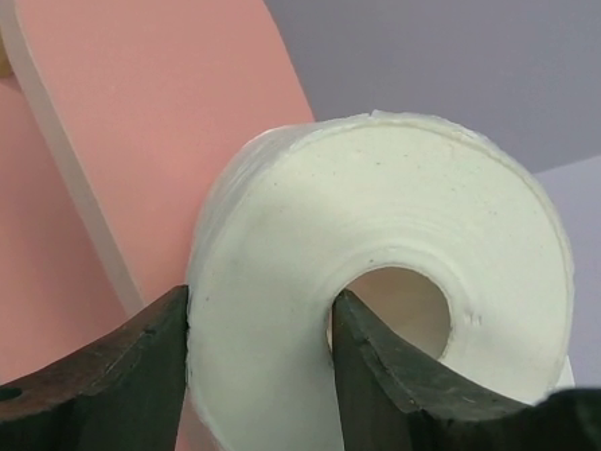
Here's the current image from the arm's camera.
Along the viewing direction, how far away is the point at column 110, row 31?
about 22.6 centimetres
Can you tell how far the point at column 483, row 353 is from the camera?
about 14.4 centimetres
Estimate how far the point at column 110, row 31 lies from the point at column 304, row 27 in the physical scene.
about 21.8 centimetres
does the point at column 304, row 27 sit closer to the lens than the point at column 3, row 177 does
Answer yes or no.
no
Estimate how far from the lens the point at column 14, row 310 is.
about 32.5 centimetres
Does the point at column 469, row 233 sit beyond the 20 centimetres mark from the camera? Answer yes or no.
no
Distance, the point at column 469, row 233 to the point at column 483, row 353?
about 3.4 centimetres
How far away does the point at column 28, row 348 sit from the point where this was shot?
about 32.6 centimetres
